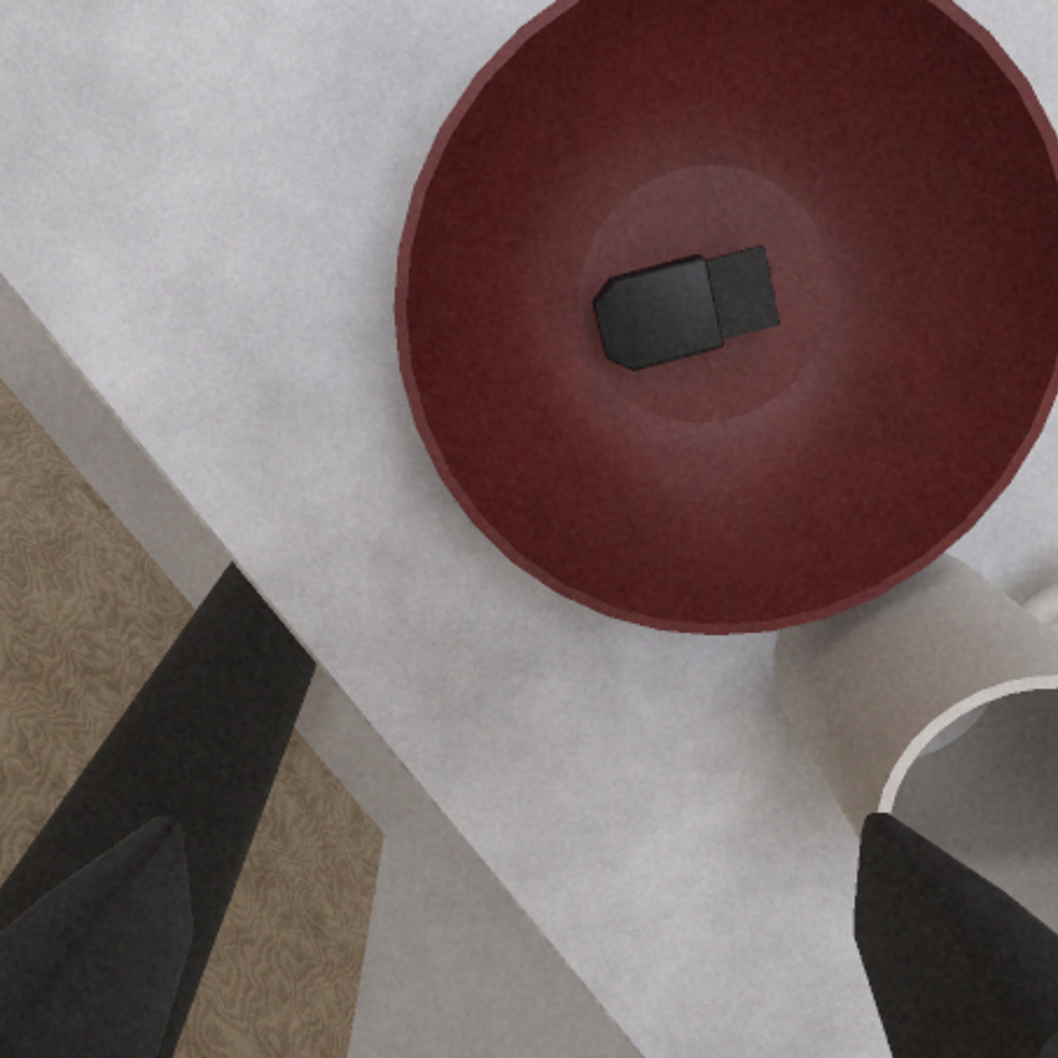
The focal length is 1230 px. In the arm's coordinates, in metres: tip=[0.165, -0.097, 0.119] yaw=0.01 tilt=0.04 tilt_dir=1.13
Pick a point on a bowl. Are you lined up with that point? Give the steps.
Bowl: at (788, 419)
Where the gripper would land: (503, 498)
Gap right in the picture ≈ 0.081 m
Gap up in the picture ≈ 0.014 m
Picture right, in the arm's axes = (cos(yaw), sin(yaw)) = (cos(0.01), sin(0.01)) = (1.000, 0.010)
Picture up, in the arm's axes = (-sin(yaw), cos(yaw)) = (-0.010, 1.000)
Move = gap right × picture right + gap up × picture up = 0.081 × (1.000, 0.010) + 0.014 × (-0.010, 1.000) = (0.081, 0.015) m
Goal = tip + move = (0.165, -0.097) + (0.081, 0.015) = (0.246, -0.082) m
Distance to move = √(0.081² + 0.015²) = 0.082 m
Lined up (within 0.02 m)? 0.082 ≥ 0.02, so no
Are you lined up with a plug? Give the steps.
Plug: at (685, 307)
Where the gripper would land: (503, 498)
Gap right in the picture ≈ 0.049 m
Gap up in the picture ≈ 0.047 m
Picture right, in the arm's axes = (cos(yaw), sin(yaw)) = (cos(0.01), sin(0.01)) = (1.000, 0.010)
Picture up, in the arm's axes = (-sin(yaw), cos(yaw)) = (-0.010, 1.000)
Move = gap right × picture right + gap up × picture up = 0.049 × (1.000, 0.010) + 0.047 × (-0.010, 1.000) = (0.049, 0.047) m
Goal = tip + move = (0.165, -0.097) + (0.049, 0.047) = (0.214, -0.050) m
Distance to move = √(0.049² + 0.047²) = 0.068 m
Lined up (within 0.02 m)? 0.068 ≥ 0.02, so no
